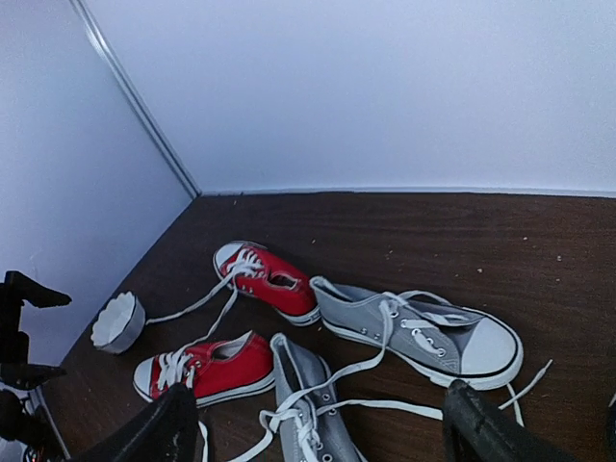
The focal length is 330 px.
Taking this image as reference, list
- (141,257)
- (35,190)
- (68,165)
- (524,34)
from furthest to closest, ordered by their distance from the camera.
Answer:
1. (141,257)
2. (68,165)
3. (35,190)
4. (524,34)

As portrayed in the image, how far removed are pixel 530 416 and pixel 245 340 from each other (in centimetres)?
32.1

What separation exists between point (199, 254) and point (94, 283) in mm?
341

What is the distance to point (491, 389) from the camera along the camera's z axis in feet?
0.851

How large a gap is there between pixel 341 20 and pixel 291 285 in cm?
39.6

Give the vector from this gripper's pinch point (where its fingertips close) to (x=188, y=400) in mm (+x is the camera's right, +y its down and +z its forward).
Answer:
(-43, 3, 1)

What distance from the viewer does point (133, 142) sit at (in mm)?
799

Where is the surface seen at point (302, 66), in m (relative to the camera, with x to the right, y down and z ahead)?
(-0.017, -0.278, 0.515)

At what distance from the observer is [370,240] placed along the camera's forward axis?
0.508 meters

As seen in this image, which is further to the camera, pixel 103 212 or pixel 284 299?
pixel 103 212

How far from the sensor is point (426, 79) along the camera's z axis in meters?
0.432

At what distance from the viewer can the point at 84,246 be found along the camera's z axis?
0.696 meters

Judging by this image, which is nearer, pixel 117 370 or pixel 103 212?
pixel 117 370

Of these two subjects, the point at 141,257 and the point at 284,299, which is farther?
the point at 141,257

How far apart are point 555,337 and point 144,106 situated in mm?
1012

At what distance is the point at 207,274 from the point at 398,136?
1.429 feet

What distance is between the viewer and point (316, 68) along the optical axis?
1.661 ft

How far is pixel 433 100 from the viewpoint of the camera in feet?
1.472

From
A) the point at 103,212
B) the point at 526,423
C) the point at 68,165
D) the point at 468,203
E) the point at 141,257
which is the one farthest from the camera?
the point at 141,257

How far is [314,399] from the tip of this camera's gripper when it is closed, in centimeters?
23.1

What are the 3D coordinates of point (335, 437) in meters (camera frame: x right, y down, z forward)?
(0.021, 0.196, 0.263)

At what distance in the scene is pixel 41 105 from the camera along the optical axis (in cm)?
56.7

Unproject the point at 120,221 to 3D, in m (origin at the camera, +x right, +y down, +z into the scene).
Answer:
(-0.521, -0.019, 0.782)

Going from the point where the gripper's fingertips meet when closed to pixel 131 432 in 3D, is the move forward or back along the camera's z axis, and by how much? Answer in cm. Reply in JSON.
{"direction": "back", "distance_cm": 3.1}

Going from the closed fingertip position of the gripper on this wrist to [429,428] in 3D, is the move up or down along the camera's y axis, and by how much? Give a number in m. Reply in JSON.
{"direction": "down", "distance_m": 0.146}

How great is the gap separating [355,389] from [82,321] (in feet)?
2.412

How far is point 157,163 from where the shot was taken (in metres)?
0.869
